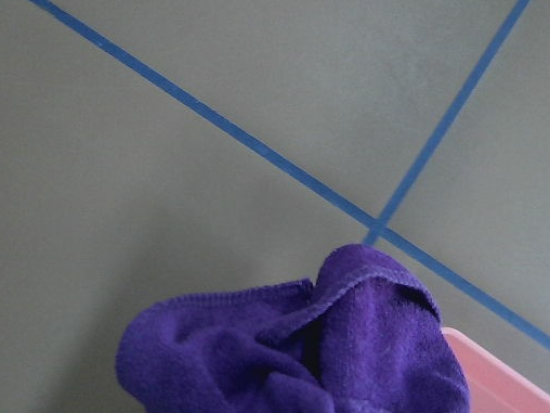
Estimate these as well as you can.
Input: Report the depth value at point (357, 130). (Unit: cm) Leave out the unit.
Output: 44.3
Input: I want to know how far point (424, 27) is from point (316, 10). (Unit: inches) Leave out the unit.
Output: 4.0
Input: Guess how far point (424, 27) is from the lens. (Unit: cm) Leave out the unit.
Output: 46.0
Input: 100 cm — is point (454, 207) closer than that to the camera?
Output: Yes
